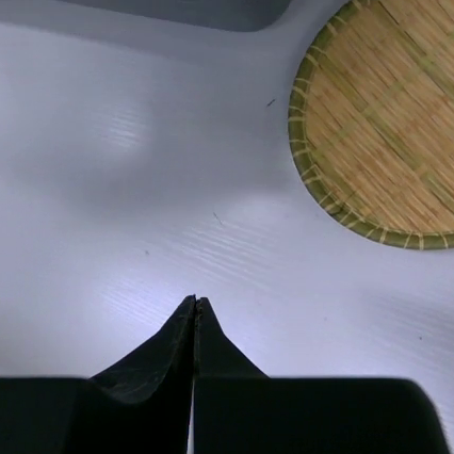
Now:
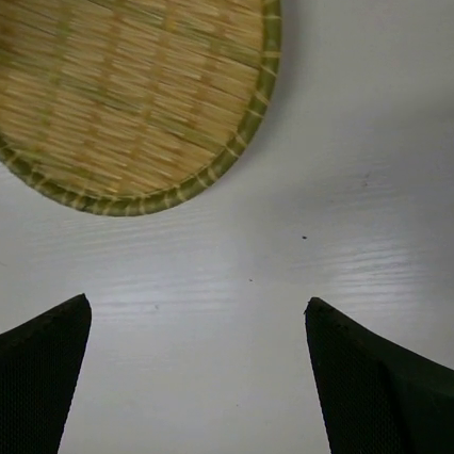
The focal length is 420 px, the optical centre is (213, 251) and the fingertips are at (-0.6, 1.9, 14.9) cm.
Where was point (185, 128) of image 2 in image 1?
[449, 197]
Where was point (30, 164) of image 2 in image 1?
[311, 162]
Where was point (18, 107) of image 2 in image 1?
[328, 120]
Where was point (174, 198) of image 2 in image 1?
[414, 244]
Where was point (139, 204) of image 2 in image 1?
[381, 233]
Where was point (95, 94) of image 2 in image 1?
[391, 140]
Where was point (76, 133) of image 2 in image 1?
[358, 159]
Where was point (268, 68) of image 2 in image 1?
out of view
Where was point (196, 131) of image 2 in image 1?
out of view
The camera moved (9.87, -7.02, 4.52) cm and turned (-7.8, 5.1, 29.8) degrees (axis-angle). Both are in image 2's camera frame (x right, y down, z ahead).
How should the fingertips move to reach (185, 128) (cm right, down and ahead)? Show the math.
In image 1: (449, 197)
Lens distortion: small
With the camera's turn undone = (449, 197) rotated by (7.8, -5.1, -29.8) degrees = (341, 41)
Parallax in x = 341 - 185 = 156 px
Pixels from centre = 341 - 213 = 128 px
Depth = (focal length × move right - pixels from centre × move ahead) / parallax = (420 × 9.87 - 128 × 4.52) / 156 = (4145.4 - 578.56) / 156 = 3566.84 / 156 = 22.9 cm
Right of the camera = (x - centre x) × depth / focal length = (185 - 213) × 22.9 / 420 = -1.5 cm
Down from the camera = (y - centre y) × depth / focal length = (128 - 251) × 22.9 / 420 = -6.7 cm
Offset = (right, down, depth) - fingertips = (-1.5, -6.7, 22.9) - (-0.6, 1.9, 14.9) = (-0.9, -8.6, 8.0) cm
Would closing now pinch that exact spot? no
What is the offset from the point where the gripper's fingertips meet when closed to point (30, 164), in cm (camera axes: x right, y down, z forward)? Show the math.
In image 1: (311, 162)
Lens distortion: small
With the camera's turn undone = (311, 162) rotated by (7.8, -5.1, -29.8) degrees = (204, 75)
Parallax in x = 204 - 30 = 174 px
Pixels from centre = 204 - 213 = -9 px
Depth = (focal length × move right - pixels from centre × move ahead) / parallax = (420 × 9.87 - (-9) × 4.52) / 174 = (4145.4 - (-40.68)) / 174 = 4186.08 / 174 = 24.1 cm
Right of the camera = (x - centre x) × depth / focal length = (30 - 213) × 24.1 / 420 = -10.5 cm
Down from the camera = (y - centre y) × depth / focal length = (164 - 251) × 24.1 / 420 = -5.0 cm
Offset = (right, down, depth) - fingertips = (-10.5, -5.0, 24.1) - (-0.6, 1.9, 14.9) = (-9.9, -6.9, 9.2) cm
Would closing now pinch that exact spot? no
